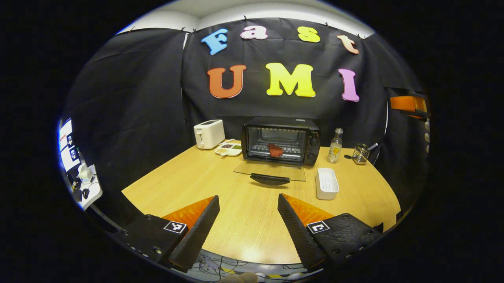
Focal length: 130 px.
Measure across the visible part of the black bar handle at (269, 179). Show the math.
Physical size ≈ 13.7 cm
Edges: (250, 177), (289, 182)
Size in pixels = √((289 − 250)² + (182 − 177)²) = 39 px
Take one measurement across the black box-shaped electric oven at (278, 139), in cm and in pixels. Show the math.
Physical size ≈ 34.1 cm
Edges: (241, 135), (319, 144)
Size in pixels = √((319 − 241)² + (144 − 135)²) = 79 px
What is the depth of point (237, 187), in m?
0.424
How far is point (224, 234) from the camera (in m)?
0.238
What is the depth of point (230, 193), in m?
0.395
